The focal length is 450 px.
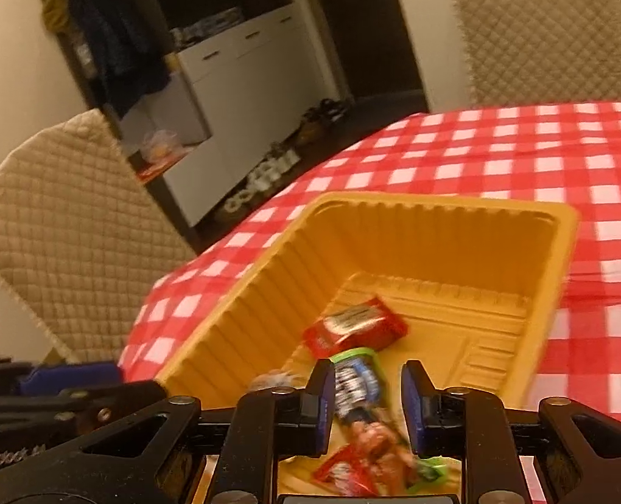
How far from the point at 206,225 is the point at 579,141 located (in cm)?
208.5

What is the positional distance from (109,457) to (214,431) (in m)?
0.026

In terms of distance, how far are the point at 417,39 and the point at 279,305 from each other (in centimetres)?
127.6

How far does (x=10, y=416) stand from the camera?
12.5cm

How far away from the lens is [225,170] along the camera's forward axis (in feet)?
7.971

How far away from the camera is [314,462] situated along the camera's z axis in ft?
0.856

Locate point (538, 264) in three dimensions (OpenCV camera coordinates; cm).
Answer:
(15.5, 0.8, 28.3)

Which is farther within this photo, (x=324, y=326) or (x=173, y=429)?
(x=324, y=326)

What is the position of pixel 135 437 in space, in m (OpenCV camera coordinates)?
(-0.035, 0.036, 0.080)

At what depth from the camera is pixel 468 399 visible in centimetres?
9.0

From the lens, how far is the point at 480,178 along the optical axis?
0.448 meters

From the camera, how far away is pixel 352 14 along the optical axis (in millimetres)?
2904

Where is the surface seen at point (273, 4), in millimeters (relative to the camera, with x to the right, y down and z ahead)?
(-294, -1684, 2778)

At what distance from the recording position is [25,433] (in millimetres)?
121

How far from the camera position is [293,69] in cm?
289.7

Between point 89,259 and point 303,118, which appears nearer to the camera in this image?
point 89,259

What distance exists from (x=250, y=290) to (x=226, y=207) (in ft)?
6.869

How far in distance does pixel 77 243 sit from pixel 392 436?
82.2cm

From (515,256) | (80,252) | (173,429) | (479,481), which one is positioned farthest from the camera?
(80,252)

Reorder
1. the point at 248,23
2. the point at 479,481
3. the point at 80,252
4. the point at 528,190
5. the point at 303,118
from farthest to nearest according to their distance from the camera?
the point at 303,118 → the point at 248,23 → the point at 80,252 → the point at 528,190 → the point at 479,481

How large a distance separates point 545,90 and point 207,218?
177.8cm

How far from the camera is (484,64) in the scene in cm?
104.4
